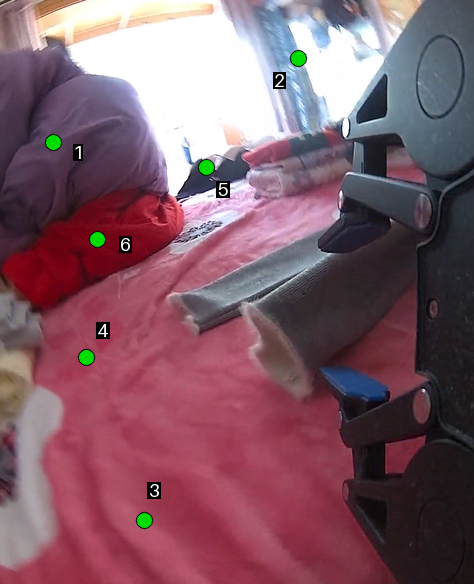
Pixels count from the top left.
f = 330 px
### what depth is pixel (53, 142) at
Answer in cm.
49.7 centimetres

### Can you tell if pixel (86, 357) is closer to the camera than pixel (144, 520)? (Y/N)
N

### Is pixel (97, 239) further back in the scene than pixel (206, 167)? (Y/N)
N

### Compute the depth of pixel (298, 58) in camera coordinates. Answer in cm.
195.1 centimetres

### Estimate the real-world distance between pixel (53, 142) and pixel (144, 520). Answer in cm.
61.2 centimetres

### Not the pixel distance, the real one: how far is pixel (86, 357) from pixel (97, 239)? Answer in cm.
29.6 centimetres

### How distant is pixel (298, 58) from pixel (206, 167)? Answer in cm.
151.4 centimetres

